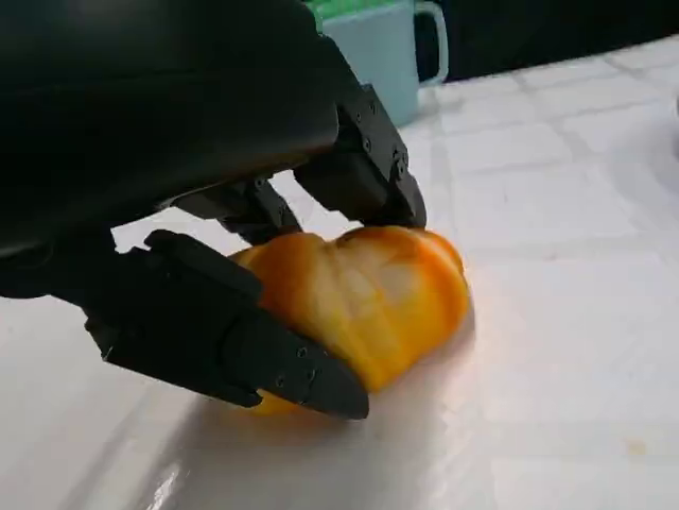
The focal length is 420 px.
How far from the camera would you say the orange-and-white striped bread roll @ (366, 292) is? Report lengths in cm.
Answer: roughly 12.4 centimeters
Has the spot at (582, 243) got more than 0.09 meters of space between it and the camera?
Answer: yep
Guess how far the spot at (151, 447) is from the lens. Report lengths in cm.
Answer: roughly 14.8 centimeters
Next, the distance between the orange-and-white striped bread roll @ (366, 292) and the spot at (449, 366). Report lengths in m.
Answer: roughly 0.050 meters
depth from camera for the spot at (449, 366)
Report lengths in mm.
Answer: roughly 150 millimeters
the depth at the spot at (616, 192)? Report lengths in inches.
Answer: roughly 8.6 inches
